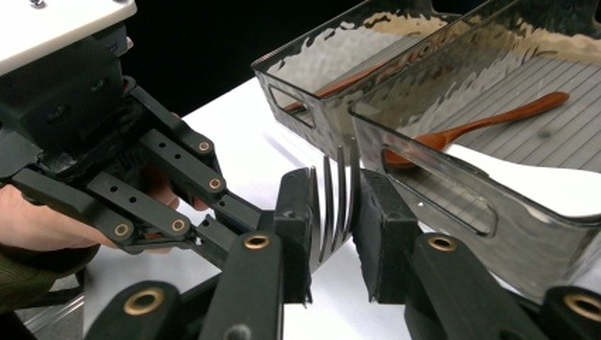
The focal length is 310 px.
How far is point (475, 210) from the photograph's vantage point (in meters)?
0.22

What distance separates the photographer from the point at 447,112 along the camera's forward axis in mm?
297

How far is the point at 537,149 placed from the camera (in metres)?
0.24

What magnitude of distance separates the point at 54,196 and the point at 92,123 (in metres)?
0.04

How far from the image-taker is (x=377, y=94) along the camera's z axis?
0.793 feet

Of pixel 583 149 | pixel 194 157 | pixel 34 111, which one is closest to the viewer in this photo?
pixel 34 111

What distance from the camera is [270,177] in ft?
1.05

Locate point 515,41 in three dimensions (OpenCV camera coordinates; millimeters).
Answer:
(210, -126, 299)

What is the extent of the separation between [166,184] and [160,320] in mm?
149

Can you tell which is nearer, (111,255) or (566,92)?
(566,92)

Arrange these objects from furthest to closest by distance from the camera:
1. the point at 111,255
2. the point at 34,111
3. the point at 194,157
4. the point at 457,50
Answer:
the point at 111,255
the point at 457,50
the point at 194,157
the point at 34,111

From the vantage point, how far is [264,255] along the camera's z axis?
0.207 feet

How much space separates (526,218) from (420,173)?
0.400 feet

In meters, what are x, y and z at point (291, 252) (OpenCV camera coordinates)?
(-0.002, 0.019, 0.072)

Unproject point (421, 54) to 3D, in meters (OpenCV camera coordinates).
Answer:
(0.109, -0.104, 0.276)

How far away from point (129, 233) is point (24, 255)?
0.16m

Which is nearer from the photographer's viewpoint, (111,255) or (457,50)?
(457,50)

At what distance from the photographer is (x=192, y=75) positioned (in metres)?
0.75

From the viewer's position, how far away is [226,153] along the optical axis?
1.243 ft

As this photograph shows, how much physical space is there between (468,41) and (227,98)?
1.146ft

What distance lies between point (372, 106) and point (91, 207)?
196mm

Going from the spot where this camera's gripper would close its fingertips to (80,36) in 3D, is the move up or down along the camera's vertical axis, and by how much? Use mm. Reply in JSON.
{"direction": "up", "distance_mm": 59}

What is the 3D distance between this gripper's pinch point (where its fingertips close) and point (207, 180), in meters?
0.07

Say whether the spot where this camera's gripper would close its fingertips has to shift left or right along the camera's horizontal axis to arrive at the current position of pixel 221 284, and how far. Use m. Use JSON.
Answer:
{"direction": "left", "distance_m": 0.023}

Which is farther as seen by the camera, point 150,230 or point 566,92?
point 566,92

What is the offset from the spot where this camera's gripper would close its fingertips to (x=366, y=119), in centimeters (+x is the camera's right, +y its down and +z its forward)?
(3.6, -4.1, 9.7)

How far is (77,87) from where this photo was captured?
13.1 centimetres
